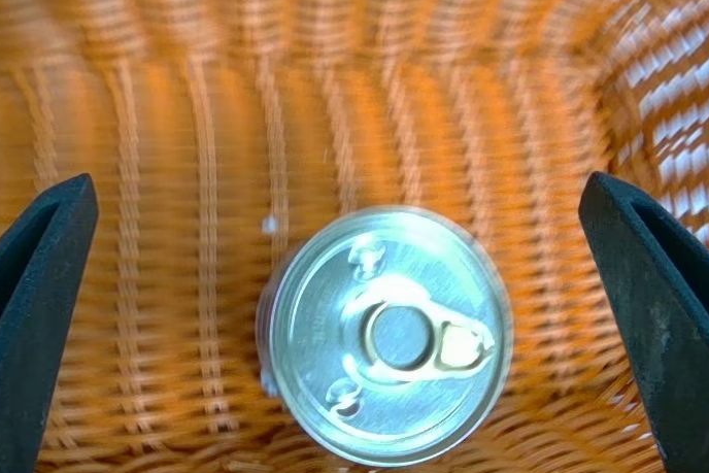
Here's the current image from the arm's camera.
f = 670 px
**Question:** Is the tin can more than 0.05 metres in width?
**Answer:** Yes

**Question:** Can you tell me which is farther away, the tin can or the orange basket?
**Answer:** The orange basket

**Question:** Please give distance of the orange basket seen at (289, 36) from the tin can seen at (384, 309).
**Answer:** 0.092 metres

